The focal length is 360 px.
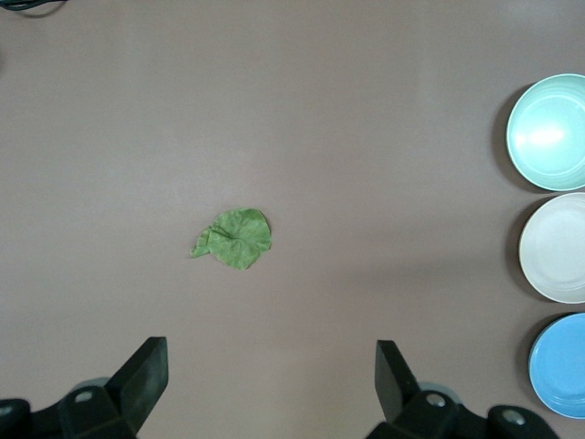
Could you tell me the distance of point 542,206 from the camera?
2.000 feet

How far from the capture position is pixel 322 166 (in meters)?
0.631

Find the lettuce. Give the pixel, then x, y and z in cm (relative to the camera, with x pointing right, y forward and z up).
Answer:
(240, 238), at (-9.8, 63.5, -2.6)

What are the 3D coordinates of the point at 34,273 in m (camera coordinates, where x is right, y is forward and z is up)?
(-0.479, 0.644, -0.091)

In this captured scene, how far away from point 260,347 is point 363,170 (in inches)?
14.73

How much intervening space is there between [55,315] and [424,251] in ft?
2.259

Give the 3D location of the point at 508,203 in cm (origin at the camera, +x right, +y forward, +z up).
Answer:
(38.4, 63.4, 3.6)

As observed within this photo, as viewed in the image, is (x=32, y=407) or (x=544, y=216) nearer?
(x=544, y=216)

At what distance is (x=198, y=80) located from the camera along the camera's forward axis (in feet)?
2.038

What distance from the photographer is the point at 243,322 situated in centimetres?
65.0

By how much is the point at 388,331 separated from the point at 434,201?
0.251 meters

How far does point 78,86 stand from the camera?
2.041 feet

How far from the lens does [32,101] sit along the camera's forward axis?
0.624 m

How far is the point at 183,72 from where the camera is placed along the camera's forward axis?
620 millimetres

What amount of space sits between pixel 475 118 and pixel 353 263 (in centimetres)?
33.8

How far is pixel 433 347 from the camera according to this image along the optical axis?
0.651 m
